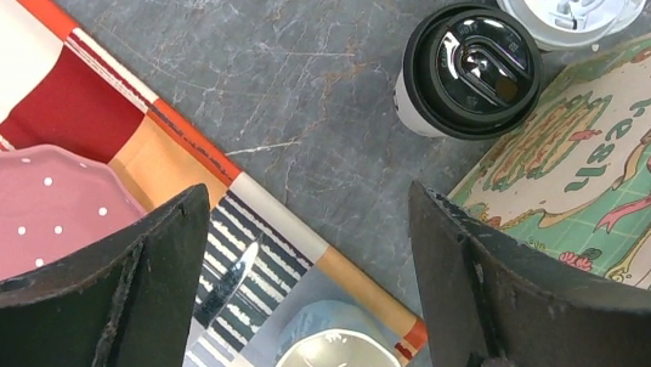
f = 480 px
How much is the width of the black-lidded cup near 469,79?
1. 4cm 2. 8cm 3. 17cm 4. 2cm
2
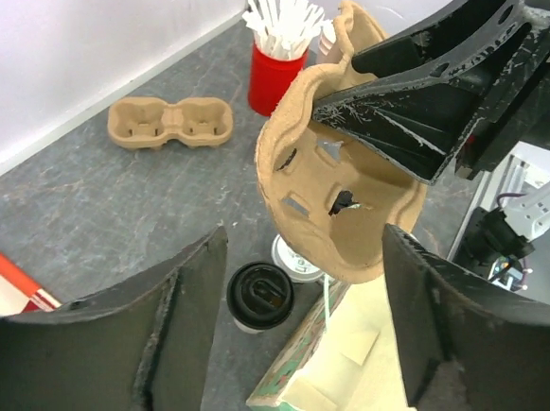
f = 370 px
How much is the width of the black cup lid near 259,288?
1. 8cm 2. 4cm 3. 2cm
1
